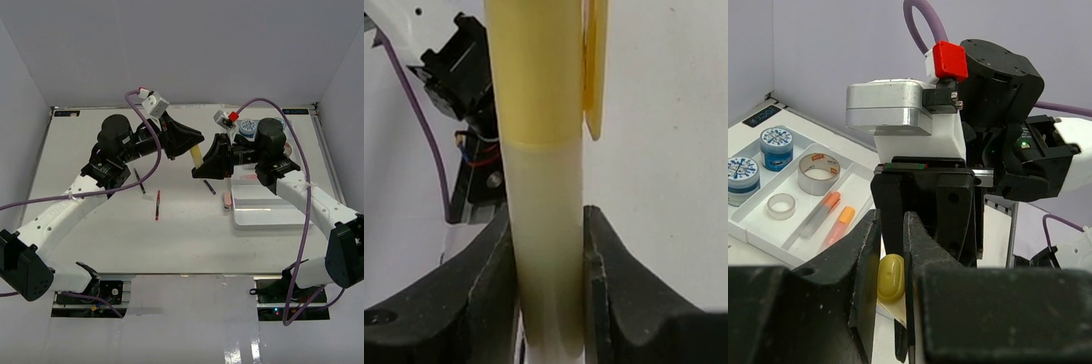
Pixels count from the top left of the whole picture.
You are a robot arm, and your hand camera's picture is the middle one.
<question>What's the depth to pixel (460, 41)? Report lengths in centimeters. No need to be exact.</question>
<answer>Roughly 50 cm.</answer>
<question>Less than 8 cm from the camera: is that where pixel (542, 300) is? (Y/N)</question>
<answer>N.</answer>
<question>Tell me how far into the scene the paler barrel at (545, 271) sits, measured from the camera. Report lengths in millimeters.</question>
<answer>Roughly 108 mm.</answer>
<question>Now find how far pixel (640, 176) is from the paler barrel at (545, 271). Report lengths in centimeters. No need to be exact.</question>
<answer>Roughly 40 cm.</answer>
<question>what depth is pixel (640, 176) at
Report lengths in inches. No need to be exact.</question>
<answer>Roughly 20 in.</answer>
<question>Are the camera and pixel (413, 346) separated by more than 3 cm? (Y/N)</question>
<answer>Y.</answer>
